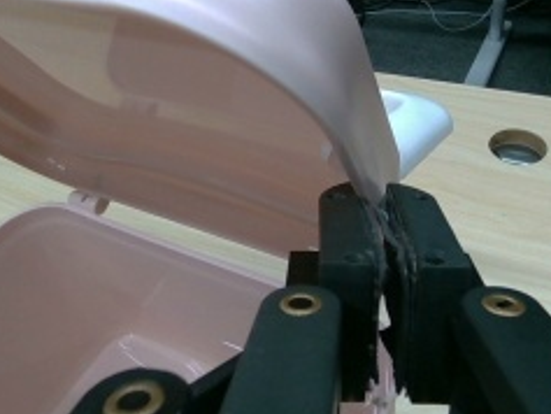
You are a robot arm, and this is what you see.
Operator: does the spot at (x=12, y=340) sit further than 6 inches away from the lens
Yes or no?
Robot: Yes
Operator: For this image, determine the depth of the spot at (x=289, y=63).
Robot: ~3.1 inches
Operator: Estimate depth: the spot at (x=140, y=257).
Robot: ~10.5 inches
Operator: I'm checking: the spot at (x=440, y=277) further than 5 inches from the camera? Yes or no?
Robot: No
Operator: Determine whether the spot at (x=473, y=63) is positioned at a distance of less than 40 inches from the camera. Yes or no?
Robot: No
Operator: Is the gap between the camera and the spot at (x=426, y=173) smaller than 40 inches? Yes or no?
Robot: Yes
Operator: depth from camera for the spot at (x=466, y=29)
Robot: ~69.6 inches
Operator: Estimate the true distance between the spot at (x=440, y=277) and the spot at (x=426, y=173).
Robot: ~14.4 inches
